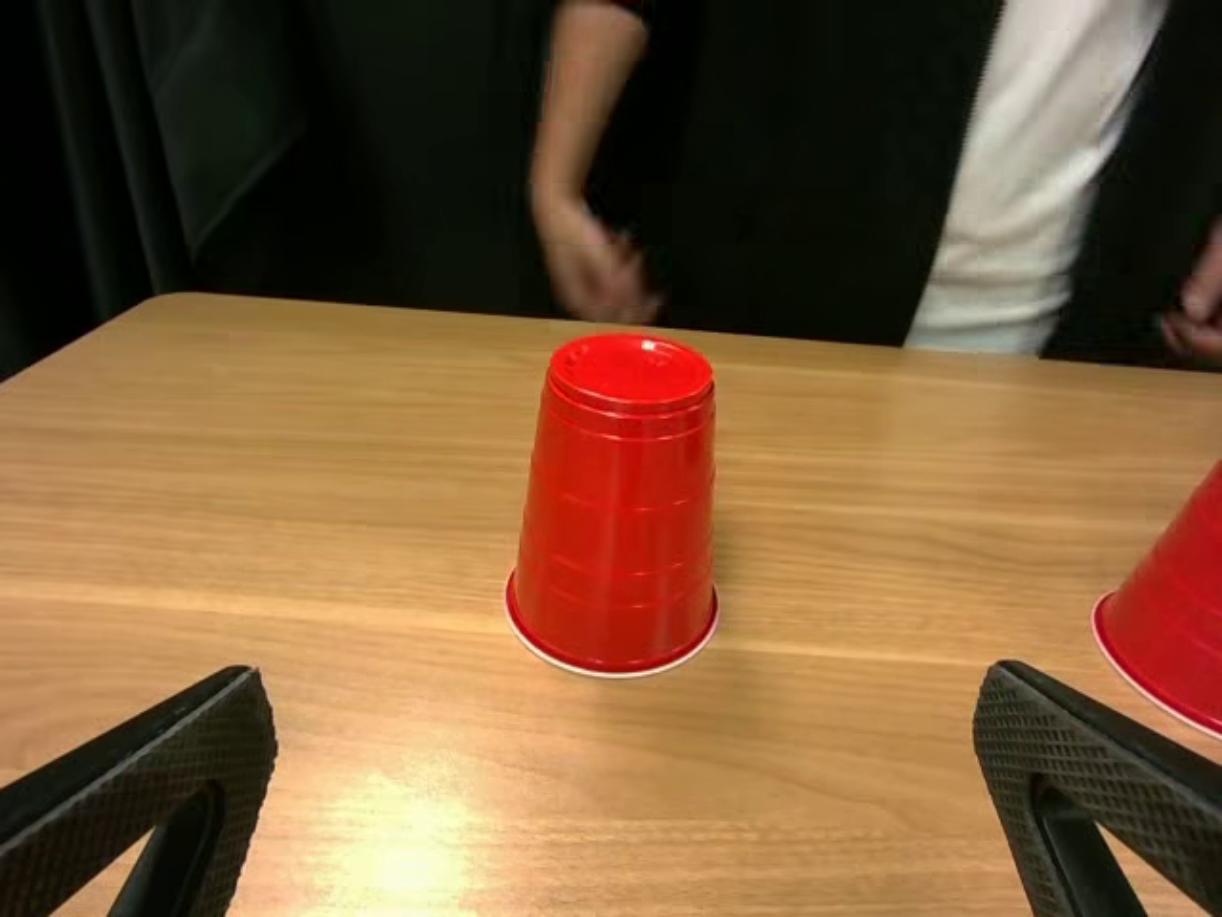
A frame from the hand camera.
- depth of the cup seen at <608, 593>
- The cup seen at <608, 593> has a depth from the camera of 282 mm.
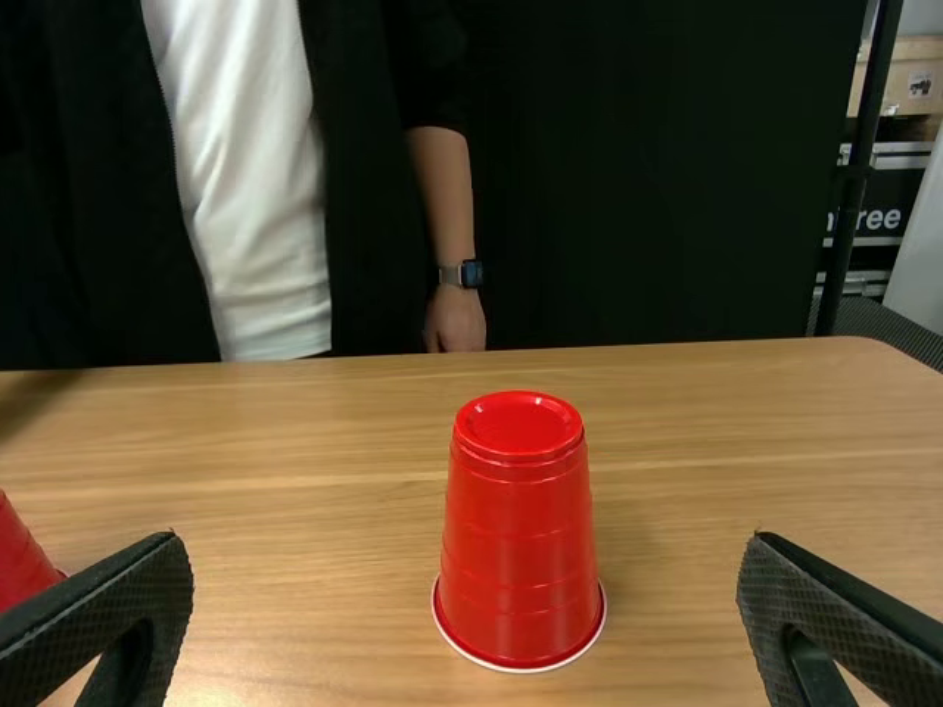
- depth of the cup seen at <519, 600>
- The cup seen at <519, 600> has a depth from the camera of 270 mm.
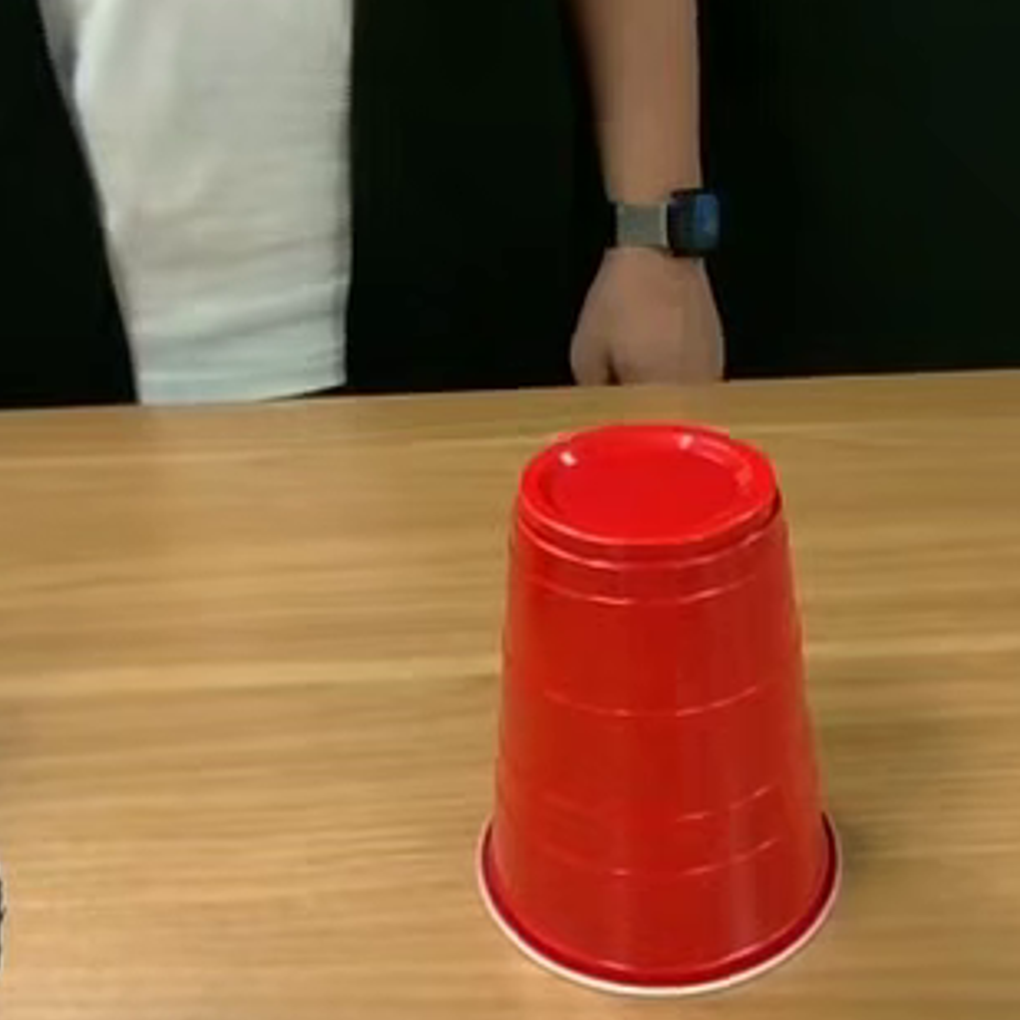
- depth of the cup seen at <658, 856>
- The cup seen at <658, 856> has a depth from the camera of 299 mm.
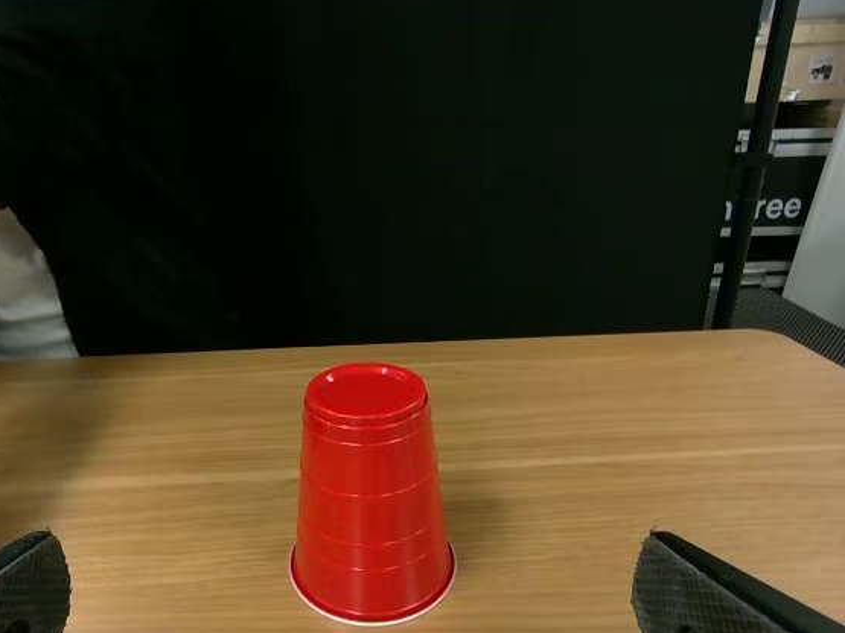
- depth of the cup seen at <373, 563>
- The cup seen at <373, 563> has a depth from the camera of 299 mm.
